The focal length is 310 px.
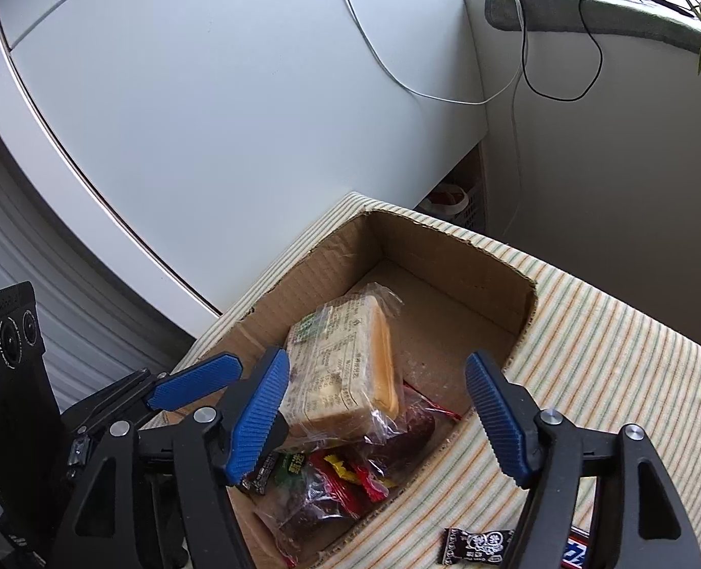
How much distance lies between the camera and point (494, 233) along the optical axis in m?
0.802

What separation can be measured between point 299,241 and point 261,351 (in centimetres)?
16.4

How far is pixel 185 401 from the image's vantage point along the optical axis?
149 millimetres

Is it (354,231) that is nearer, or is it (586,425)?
(586,425)

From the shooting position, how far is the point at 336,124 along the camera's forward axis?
1.144 ft

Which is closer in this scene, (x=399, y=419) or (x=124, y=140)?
(x=399, y=419)

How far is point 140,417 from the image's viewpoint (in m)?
0.132

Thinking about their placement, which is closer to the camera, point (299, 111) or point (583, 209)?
point (299, 111)

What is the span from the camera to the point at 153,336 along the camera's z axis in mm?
434

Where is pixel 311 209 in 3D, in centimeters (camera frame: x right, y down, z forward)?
(-4.9, -9.4, 38.6)

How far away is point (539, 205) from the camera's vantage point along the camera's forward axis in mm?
602

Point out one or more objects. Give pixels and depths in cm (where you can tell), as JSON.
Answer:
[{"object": "dark candy packet", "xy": [478, 545]}, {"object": "wrapped sandwich", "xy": [345, 358], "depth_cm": 18.9}, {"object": "cardboard box", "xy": [440, 251], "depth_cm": 22.9}, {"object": "striped cloth", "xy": [628, 358], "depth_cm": 16.0}]

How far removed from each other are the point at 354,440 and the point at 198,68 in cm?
32.6

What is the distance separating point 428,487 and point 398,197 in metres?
0.419

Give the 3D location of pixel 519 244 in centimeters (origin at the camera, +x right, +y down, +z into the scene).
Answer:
(45.4, -10.7, 75.5)

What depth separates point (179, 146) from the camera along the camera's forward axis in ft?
0.798

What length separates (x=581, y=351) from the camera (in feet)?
0.598

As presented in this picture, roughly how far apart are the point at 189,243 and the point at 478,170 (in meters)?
0.646
